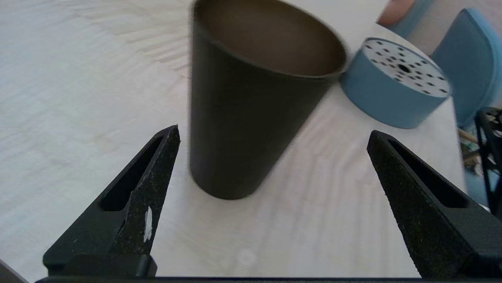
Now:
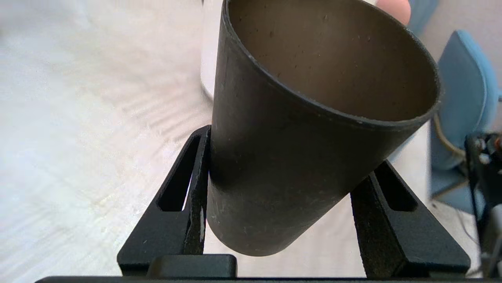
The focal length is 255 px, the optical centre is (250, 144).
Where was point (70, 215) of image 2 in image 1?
[69, 148]
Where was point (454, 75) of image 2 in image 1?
[461, 54]
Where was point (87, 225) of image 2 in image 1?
[91, 160]
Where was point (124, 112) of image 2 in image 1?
[128, 44]
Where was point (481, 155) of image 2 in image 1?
[494, 130]
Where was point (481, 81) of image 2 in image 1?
[491, 59]
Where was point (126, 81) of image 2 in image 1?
[128, 13]
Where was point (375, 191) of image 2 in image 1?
on the gripper
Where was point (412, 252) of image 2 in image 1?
on the gripper
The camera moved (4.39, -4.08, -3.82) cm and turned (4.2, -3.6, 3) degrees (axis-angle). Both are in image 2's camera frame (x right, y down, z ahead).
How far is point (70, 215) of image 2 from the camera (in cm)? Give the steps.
Match in image 1: (69, 148)
Lens distortion: small
With the camera's turn undone = (69, 148) rotated by (-4.2, 3.6, -3) degrees = (92, 175)
Shift in y = 175 - 215 = -40 px
Pixels from centre = 175 - 144 = 31 px
Depth = (focal length * move down - pixels from centre * move ahead) / shift = (255 * (-4.08) - 31 * (-3.82)) / (-40) = (-1040.4 - (-118.42)) / (-40) = -921.98 / (-40) = 23.0 cm
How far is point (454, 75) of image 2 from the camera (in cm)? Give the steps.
Match in image 1: (461, 54)
Lens distortion: small
With the camera's turn undone = (461, 54) rotated by (-4.2, 3.6, -3) degrees = (479, 59)
Shift in x = 479 - 454 = 25 px
Pixels from centre = 479 - 250 = 229 px
Depth = (focal length * move right - pixels from centre * move ahead) / shift = (255 * 4.39 - 229 * (-3.82)) / 25 = (1119.45 - (-874.78)) / 25 = 1994.23 / 25 = 79.8 cm
